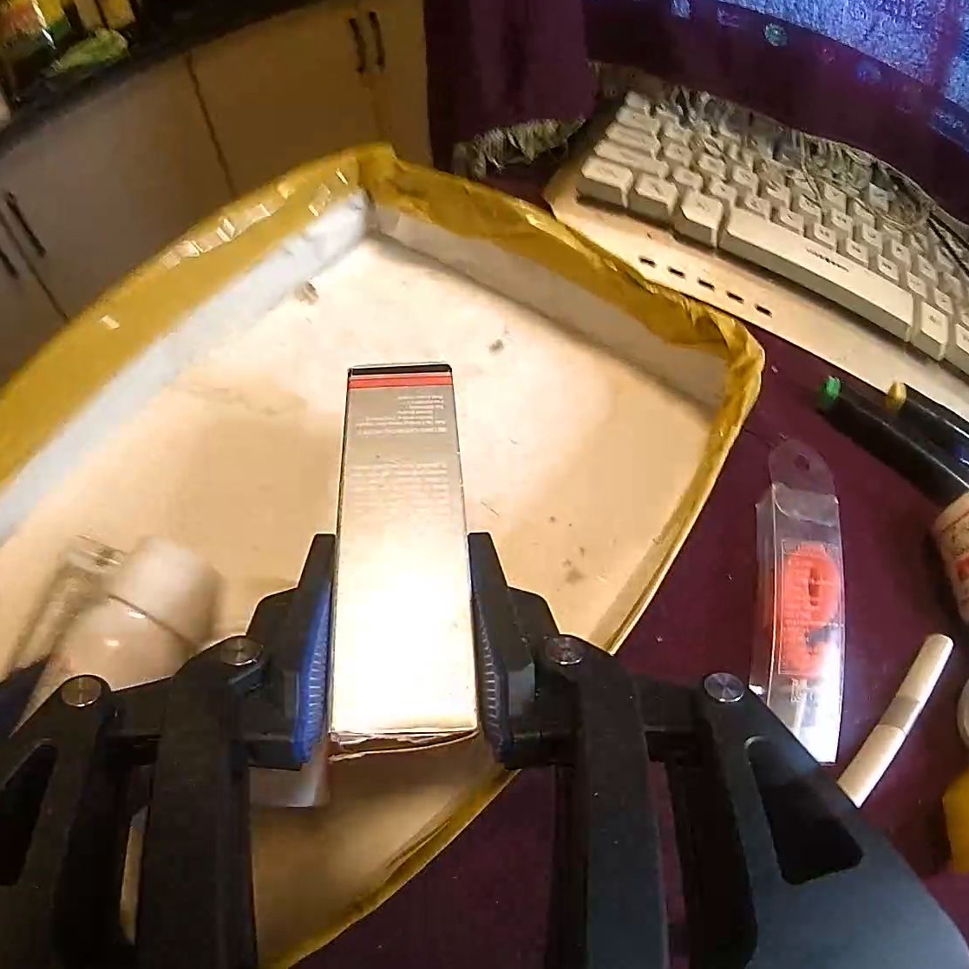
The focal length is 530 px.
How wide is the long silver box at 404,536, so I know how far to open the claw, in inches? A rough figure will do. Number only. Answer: 1
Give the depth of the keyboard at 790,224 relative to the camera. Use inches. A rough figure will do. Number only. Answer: 8
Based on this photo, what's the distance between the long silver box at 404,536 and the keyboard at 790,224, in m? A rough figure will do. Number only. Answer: 0.23
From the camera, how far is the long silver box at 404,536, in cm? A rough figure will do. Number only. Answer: 10
